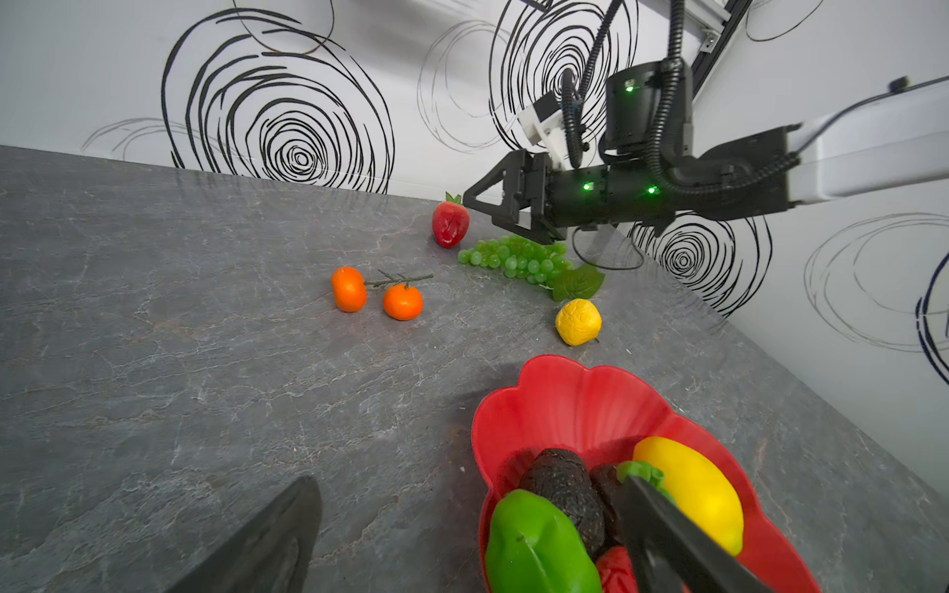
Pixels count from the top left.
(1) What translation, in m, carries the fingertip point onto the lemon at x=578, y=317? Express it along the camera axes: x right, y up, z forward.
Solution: [0.132, 0.032, 0.312]
